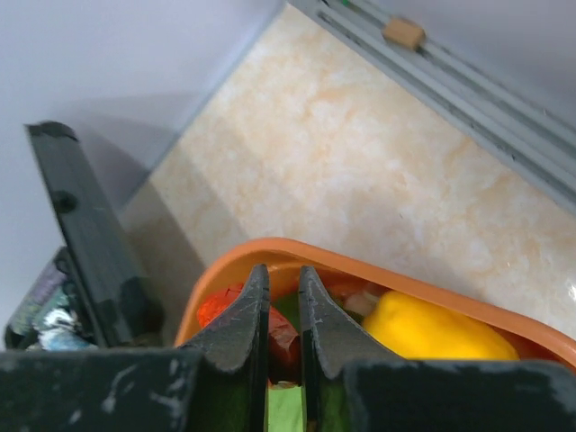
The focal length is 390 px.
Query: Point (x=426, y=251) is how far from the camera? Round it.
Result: 0.37 meters
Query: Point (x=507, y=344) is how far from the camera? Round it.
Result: 0.22 meters
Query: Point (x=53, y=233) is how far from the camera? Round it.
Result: 0.62 meters
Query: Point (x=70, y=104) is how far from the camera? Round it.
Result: 0.50 meters
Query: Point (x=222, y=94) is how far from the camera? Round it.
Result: 0.57 meters
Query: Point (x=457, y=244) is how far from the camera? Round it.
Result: 0.35 meters
